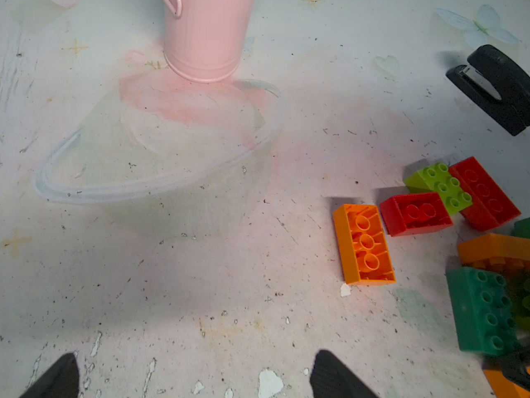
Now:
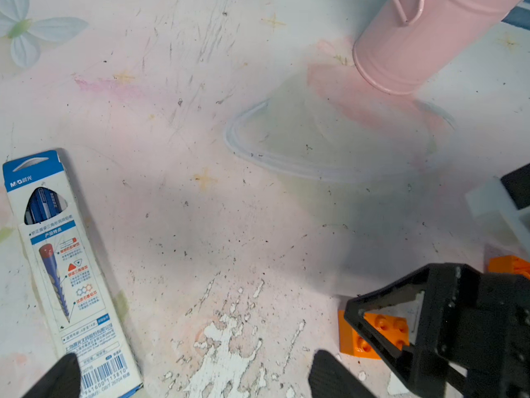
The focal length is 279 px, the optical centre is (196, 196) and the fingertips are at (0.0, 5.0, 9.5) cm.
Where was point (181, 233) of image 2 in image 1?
out of view
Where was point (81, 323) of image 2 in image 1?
out of view
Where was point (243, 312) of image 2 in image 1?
[81, 379]
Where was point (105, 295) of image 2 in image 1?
out of view
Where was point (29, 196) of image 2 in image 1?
out of view
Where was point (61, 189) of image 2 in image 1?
out of view
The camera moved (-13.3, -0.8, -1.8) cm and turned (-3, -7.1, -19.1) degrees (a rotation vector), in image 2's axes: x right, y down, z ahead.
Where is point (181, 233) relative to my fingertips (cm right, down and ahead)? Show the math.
Same point in image 1: out of view, so can't triangulate
Depth by eye ≈ 25.4 cm
Right of the camera ≈ -1.3 cm
Down from the camera ≈ 3.2 cm
Offset = (right, down, depth) − fingertips = (-1.3, 3.2, 25.4) − (0.0, 5.0, 9.5) = (-1.3, -1.8, 15.9) cm
Is that point where the fingertips would close? no
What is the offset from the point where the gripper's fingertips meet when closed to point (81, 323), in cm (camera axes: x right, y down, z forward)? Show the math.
Same point in image 1: out of view, so can't triangulate
Depth by eye ≈ 20.8 cm
Right of the camera ≈ -8.5 cm
Down from the camera ≈ 8.8 cm
Offset = (right, down, depth) − fingertips = (-8.5, 8.8, 20.8) − (0.0, 5.0, 9.5) = (-8.5, 3.8, 11.3) cm
Is that point where the fingertips would close? no
